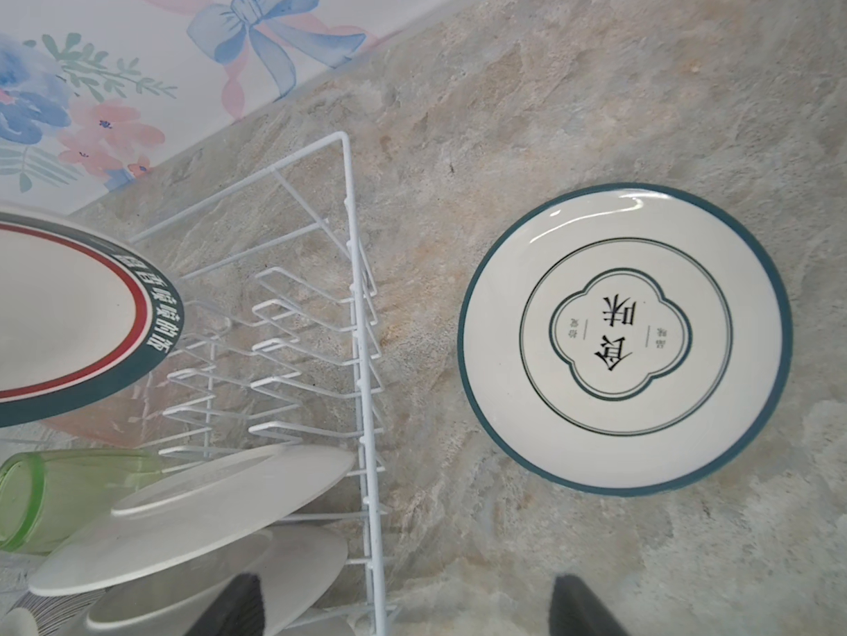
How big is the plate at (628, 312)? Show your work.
Physical span ≈ 17.5 cm
Edges: (612, 493), (638, 184)
Span in pixels = √((638 − 612)² + (493 − 184)²) = 310 px
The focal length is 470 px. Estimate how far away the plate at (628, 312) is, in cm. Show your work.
Depth = focal length × physical span / span in pixels = 470 × 17.5 / 310 = 26.5 cm
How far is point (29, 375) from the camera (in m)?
0.254
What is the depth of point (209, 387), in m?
0.429
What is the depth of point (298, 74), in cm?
52.3
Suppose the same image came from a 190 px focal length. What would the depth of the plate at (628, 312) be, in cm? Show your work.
Depth = focal length × physical span / span in pixels = 190 × 17.5 / 310 = 10.7 cm
